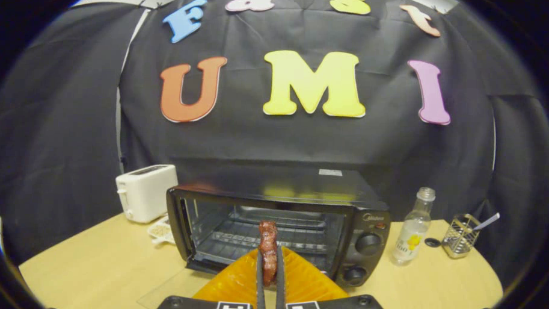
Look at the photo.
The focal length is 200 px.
The distance from the camera to the point at 400,69 is 567 mm.
The distance from the camera to the point at 290,194 is 287 mm.
The distance from the camera to the point at 278,259 is 109 mm.
The distance from the camera to the point at 361,218 is 228 mm.
The distance from the camera to the point at 409,91 is 565 mm.
The distance from the camera to the point at 204,128 is 694 mm.
The point at 415,269 appears at a camera distance of 269 mm.
